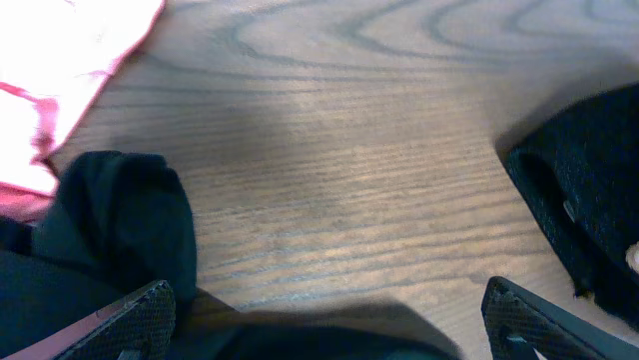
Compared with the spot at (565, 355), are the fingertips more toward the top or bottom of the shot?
The fingertips are closer to the top edge than the spot at (565, 355).
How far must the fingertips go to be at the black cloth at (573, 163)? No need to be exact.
I'd put it at 11 inches.
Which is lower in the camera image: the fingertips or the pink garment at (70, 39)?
In the camera image, the fingertips appear lower than the pink garment at (70, 39).
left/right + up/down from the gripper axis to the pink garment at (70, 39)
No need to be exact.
The offset is 7 inches left and 2 inches up.
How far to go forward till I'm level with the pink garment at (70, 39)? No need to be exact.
The pink garment at (70, 39): 7 inches.
